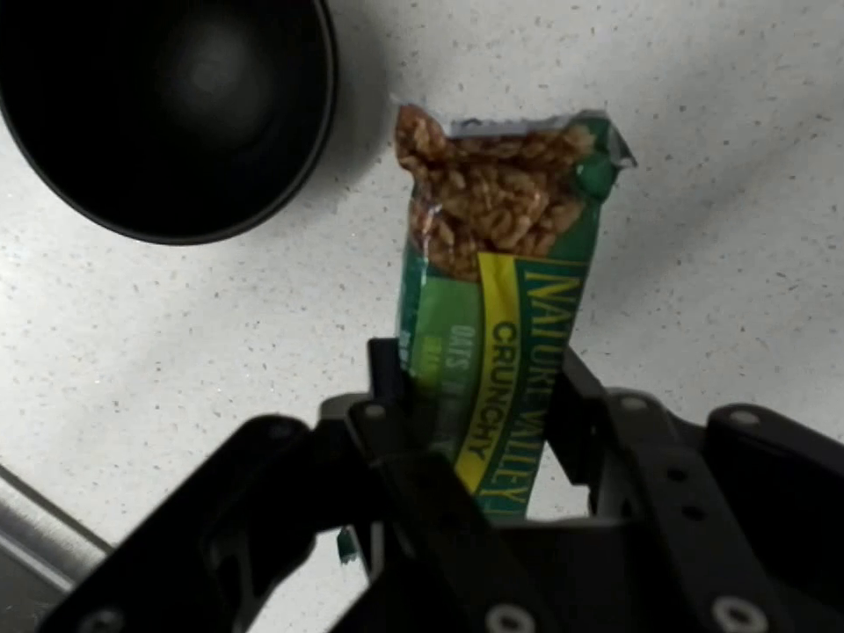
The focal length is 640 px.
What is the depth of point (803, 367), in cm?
31.2
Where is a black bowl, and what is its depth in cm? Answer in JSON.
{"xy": [165, 95], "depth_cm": 27.6}
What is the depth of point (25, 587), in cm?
37.3
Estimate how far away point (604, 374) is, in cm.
31.6
